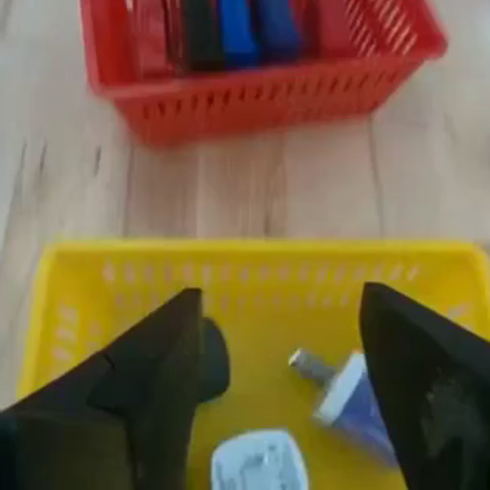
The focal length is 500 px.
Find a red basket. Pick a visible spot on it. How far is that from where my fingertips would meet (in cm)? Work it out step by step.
Where the fingertips would meet: pixel (287, 304), depth ≈ 11.0 cm
Red basket: pixel (215, 104), depth ≈ 21.9 cm
Forward = object depth - fingertip depth = 21.9 - 11.0 = 10.9 cm
Right of the fingertips ≈ -2.1 cm
Down from the fingertips ≈ -6.8 cm
Straight-line distance = √(forward² + right² + down²) = √(10.9² + (-2.1)² + (-6.8)²) = 13.0 cm
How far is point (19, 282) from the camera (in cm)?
21.9
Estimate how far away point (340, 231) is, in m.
0.237
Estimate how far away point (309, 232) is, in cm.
23.7
